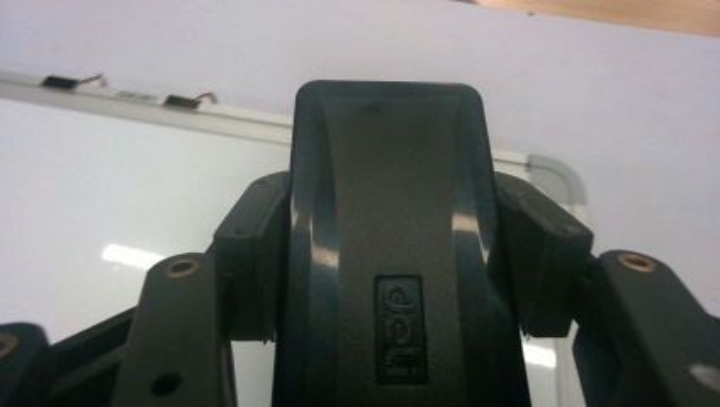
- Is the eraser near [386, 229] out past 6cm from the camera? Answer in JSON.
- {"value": true}
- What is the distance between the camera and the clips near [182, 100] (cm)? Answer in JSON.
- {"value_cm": 19.2}
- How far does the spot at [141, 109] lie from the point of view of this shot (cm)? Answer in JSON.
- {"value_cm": 19.0}
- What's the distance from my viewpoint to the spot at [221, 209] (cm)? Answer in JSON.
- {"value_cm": 16.7}
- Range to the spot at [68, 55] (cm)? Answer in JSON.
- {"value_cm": 22.5}
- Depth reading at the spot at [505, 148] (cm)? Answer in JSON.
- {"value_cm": 19.7}
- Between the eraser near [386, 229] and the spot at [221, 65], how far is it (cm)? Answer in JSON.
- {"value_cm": 19.6}
